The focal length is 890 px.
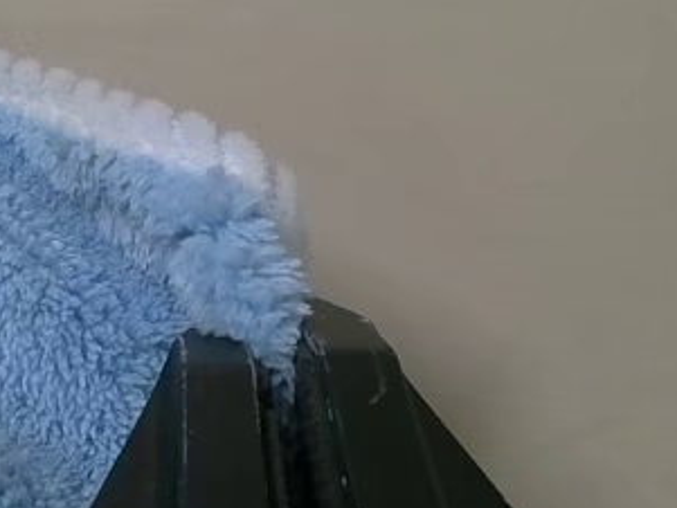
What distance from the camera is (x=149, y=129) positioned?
9.9cm

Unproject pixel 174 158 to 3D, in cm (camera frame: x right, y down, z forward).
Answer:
(-1.7, -1.0, 9.2)

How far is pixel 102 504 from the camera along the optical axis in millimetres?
65

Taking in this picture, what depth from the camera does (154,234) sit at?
0.093m

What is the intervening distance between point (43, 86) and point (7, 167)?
0.012 metres

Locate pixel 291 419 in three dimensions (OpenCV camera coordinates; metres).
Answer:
(-0.004, 0.014, 0.075)

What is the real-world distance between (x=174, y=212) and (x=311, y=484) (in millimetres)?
35

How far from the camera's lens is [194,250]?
8.8cm

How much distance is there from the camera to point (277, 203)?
0.089m

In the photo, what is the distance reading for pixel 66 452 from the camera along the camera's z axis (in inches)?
3.41

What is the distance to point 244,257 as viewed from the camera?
0.085 metres

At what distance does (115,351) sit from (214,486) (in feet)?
0.106

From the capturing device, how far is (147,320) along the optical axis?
0.093 meters

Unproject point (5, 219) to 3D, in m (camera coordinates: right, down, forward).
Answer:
(-0.038, -0.004, 0.098)

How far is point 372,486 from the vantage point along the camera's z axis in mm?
65
